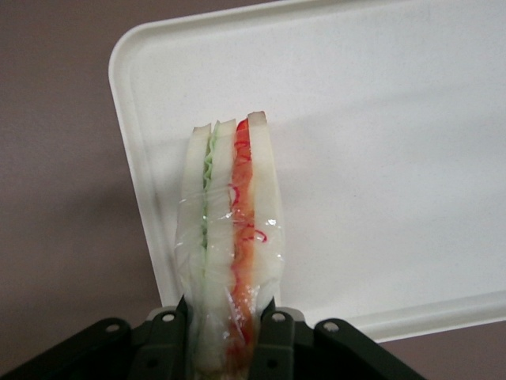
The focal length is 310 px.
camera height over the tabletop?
9.4 inches
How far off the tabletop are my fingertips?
3.3 inches
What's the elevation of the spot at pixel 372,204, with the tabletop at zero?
0.0 inches
